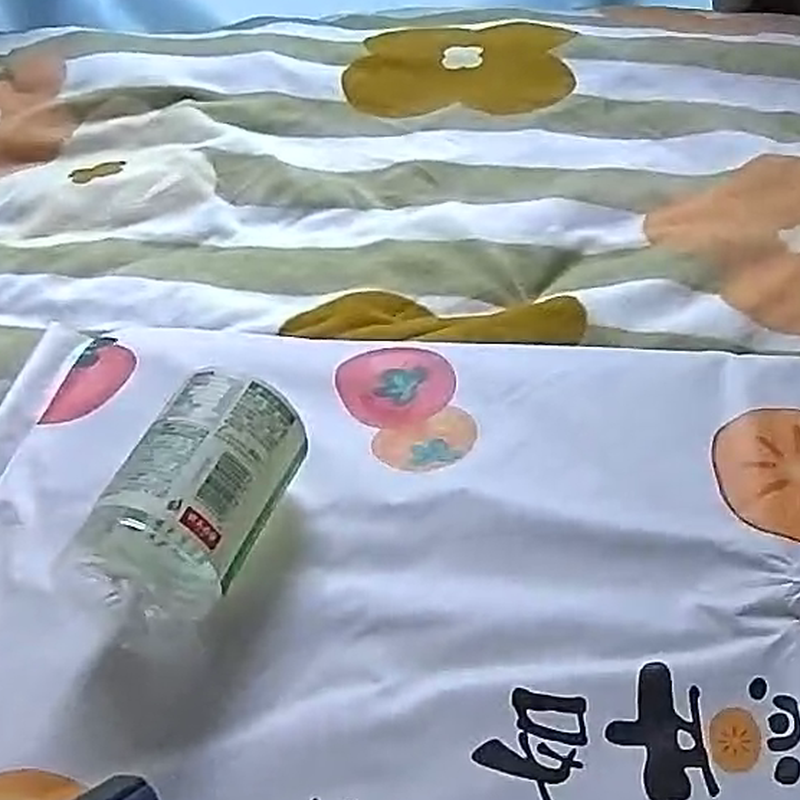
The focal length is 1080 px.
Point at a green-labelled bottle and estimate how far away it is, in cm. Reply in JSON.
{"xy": [189, 500], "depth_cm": 38.6}
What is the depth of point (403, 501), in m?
0.463
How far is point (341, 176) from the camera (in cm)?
101.0
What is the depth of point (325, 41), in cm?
118.7
